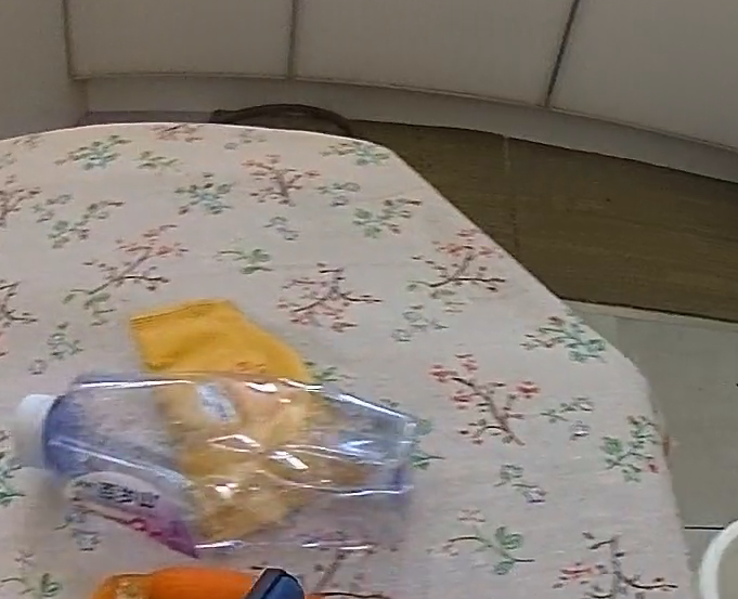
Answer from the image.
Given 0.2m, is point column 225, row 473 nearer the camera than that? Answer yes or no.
no
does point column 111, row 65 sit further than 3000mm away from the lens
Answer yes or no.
no
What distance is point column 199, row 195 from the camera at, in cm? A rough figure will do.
Around 43cm.
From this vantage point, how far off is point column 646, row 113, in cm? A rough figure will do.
Looks like 99cm.
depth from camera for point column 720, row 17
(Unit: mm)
Roughly 853mm.
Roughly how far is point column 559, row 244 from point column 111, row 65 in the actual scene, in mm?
The distance is about 795mm.
